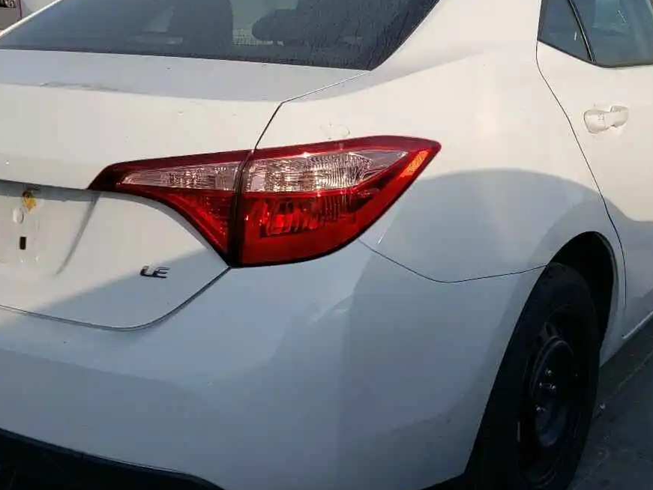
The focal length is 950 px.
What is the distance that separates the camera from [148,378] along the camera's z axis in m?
1.82

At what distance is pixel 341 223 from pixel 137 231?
40 centimetres

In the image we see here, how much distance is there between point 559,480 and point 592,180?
2.75ft

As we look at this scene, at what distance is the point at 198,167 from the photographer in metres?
1.80

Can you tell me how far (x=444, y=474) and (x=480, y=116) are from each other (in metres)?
0.80

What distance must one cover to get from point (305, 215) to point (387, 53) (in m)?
0.54

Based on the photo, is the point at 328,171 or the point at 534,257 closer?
the point at 328,171

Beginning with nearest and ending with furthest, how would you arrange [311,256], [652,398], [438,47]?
[311,256], [438,47], [652,398]

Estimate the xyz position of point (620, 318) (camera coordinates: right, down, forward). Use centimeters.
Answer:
(88, 22, 281)

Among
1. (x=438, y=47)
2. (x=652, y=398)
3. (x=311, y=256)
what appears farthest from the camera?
(x=652, y=398)

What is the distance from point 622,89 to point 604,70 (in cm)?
8

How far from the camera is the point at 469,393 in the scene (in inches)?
81.9

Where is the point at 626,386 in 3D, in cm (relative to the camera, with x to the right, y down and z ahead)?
(108, 51, 338)

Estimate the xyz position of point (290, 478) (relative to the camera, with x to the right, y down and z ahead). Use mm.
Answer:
(-70, 458, 1867)

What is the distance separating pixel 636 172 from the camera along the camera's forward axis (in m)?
2.72

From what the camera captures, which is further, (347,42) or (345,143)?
(347,42)

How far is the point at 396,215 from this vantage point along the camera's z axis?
186cm

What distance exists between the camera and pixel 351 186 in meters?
1.81

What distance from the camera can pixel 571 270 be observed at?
243cm

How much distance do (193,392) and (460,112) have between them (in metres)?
0.82

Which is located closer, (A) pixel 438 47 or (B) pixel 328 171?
(B) pixel 328 171

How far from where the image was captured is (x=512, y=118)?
2.18 meters

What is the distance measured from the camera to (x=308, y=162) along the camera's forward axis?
179cm
